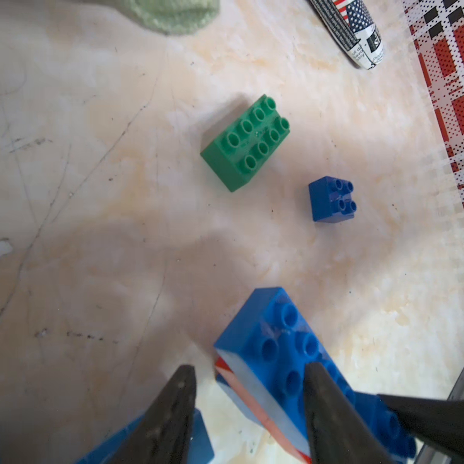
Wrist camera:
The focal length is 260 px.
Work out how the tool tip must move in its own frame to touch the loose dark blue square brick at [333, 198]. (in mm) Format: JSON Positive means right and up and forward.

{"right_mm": 70, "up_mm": 13, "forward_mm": 138}

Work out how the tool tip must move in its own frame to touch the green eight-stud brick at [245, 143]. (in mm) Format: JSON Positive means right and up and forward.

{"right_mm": -2, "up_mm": 59, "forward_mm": 108}

